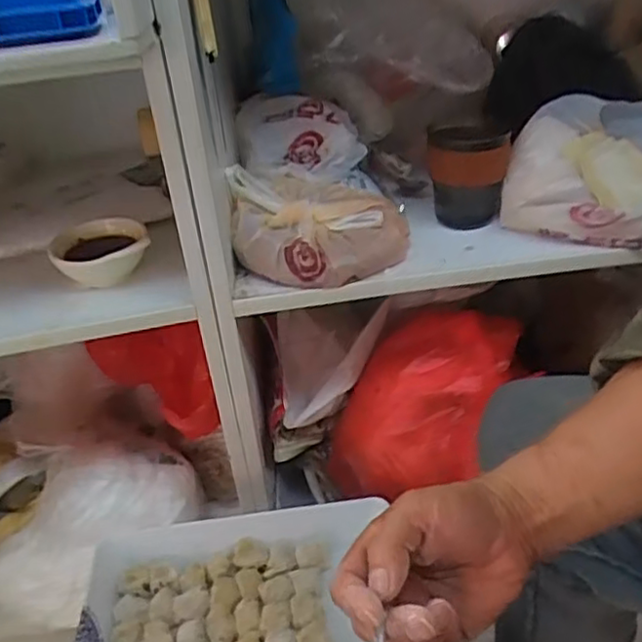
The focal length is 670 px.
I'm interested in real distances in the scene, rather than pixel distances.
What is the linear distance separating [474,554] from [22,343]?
18.17 inches

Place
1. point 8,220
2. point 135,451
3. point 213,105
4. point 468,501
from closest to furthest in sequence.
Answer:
point 468,501 < point 213,105 < point 8,220 < point 135,451

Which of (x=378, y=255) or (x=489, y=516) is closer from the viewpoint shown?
(x=489, y=516)

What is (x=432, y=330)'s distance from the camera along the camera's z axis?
2.731 ft

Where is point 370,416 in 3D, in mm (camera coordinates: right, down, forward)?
(60, 116, 823)

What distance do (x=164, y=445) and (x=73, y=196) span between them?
364mm

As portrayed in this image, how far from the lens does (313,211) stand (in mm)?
688

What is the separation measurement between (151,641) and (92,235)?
1.380 feet

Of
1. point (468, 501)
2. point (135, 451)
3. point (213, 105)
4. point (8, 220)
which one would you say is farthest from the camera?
point (135, 451)

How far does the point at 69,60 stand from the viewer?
459 millimetres

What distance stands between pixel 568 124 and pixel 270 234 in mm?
337

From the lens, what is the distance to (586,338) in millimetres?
929

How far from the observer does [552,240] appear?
2.275 ft

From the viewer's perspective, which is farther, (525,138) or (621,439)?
(525,138)

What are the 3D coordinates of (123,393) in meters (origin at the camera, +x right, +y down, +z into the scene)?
(-0.307, 0.113, 1.046)

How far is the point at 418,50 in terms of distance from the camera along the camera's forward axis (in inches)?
28.12

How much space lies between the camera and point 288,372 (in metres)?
0.861

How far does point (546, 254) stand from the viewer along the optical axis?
68.3 centimetres

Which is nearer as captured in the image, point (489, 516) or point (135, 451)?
point (489, 516)

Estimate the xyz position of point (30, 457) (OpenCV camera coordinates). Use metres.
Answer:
(-0.372, 0.174, 0.861)

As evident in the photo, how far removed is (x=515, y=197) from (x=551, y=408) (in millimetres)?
224

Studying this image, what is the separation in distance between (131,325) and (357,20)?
379mm

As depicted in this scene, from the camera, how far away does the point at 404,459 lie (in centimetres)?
76.8
